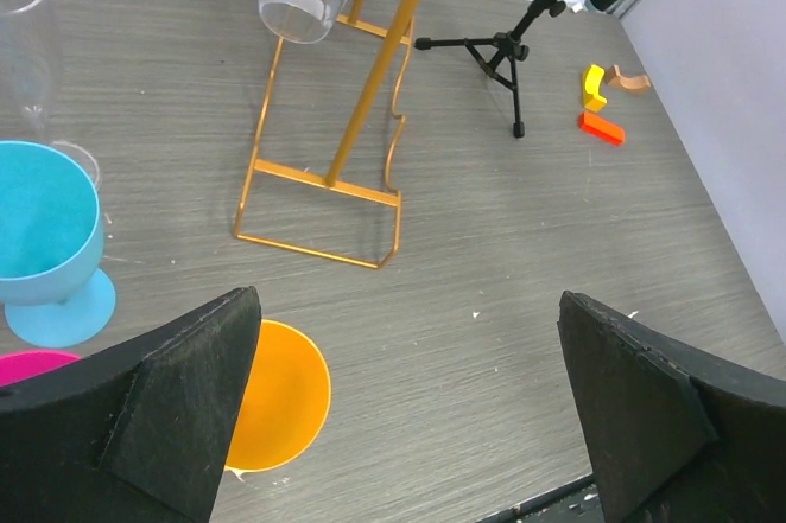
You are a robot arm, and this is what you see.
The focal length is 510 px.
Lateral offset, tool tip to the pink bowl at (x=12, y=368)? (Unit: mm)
196 mm left

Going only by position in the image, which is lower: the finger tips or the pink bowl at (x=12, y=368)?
the pink bowl at (x=12, y=368)

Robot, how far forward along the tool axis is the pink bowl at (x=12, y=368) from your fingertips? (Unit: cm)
3.1 cm

